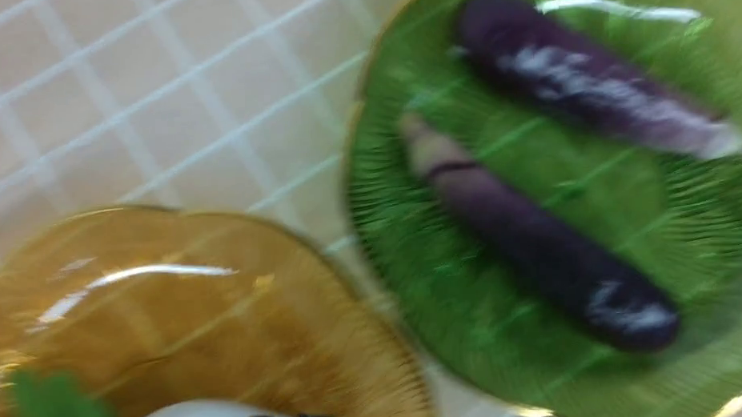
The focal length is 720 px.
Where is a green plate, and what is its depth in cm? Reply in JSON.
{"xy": [684, 214], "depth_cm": 38.7}
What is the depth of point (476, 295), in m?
0.361
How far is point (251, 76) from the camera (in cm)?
38.8
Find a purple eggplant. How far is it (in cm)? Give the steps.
Position in the image: (535, 58)
Edges: (580, 123), (619, 57)
Size in pixels = √((619 - 580)² + (123 - 57)²) = 77 px
True size ≈ 3.6 cm
Depth = focal length · true size / size in pixels = 720 · 3.6 / 77 = 33.7 cm
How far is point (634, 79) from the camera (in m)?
0.353
